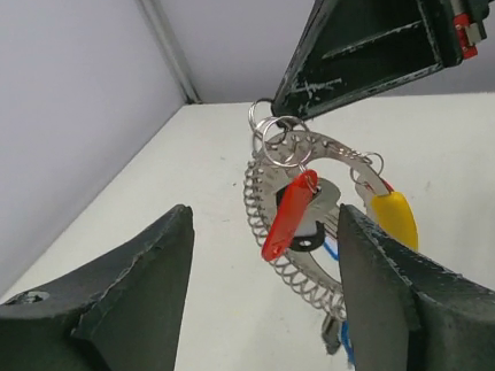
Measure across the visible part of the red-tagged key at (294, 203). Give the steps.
Actual span ≈ 4.9 cm
Endpoints: (267, 261), (310, 170)
Span in pixels = sqrt((310 - 267)^2 + (261 - 170)^2) = 101 px
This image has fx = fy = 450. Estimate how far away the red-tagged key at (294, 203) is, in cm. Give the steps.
Depth = focal length * actual span / span in pixels = 450 * 4.9 / 101 = 21.8 cm
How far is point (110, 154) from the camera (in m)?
0.822
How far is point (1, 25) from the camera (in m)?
0.654
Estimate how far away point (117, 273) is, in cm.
8.7
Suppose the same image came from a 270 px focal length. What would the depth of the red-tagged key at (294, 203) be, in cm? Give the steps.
Depth = focal length * actual span / span in pixels = 270 * 4.9 / 101 = 13.1 cm
